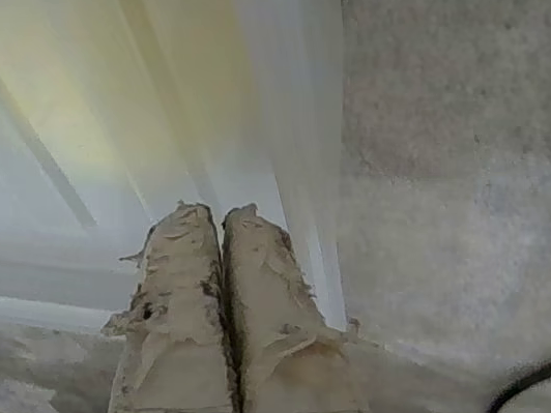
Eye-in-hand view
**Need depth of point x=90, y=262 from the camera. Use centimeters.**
Somewhere near 29.2 cm.

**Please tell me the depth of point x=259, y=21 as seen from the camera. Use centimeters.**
17.1 cm, roughly.

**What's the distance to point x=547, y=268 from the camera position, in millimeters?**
I'd say 248 mm.

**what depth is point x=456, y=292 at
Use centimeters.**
Somewhere near 27.3 cm.

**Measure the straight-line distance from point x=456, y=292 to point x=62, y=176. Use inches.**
Approximately 6.2 in.

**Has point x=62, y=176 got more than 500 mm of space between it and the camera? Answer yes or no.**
No.

